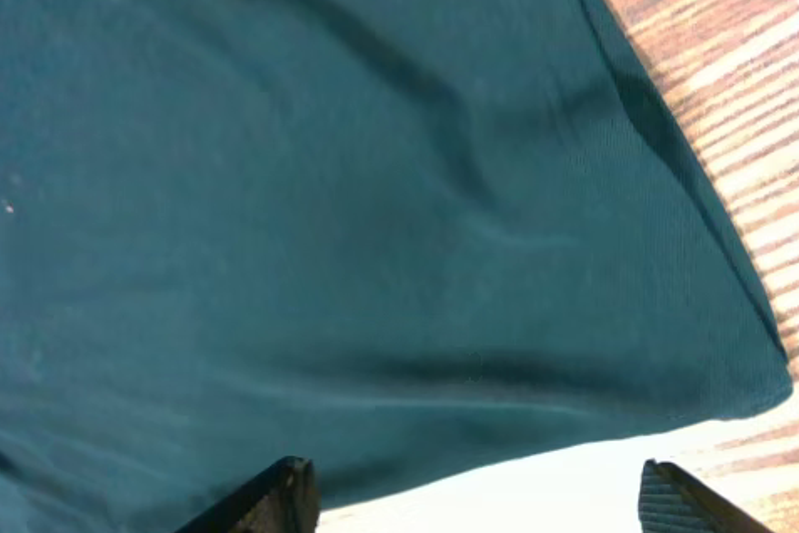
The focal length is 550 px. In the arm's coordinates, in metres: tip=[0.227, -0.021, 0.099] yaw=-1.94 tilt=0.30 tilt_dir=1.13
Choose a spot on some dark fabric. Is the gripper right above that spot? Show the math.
Dark fabric: pixel (342, 238)
Spot straight below the gripper: (573, 264)
Gap right in the picture ≈ -0.093 m
Gap up in the picture ≈ -0.001 m
Picture right, in the arm's axes = (cos(yaw), sin(yaw)) = (cos(-1.94), sin(-1.94)) = (-0.361, -0.933)
Picture up, in the arm's axes = (-sin(yaw), cos(yaw)) = (0.933, -0.361)
Move = gap right · picture right + gap up · picture up = -0.093 · (-0.361, -0.933) + (-0.001) · (0.933, -0.361) = (0.033, 0.087) m
Goal = tip + move = (0.227, -0.021) + (0.033, 0.087) = (0.260, 0.066) m
Distance to move = √(0.033² + 0.087²) = 0.093 m
Lined up (within 0.02 m)? 0.093 ≥ 0.02, so no
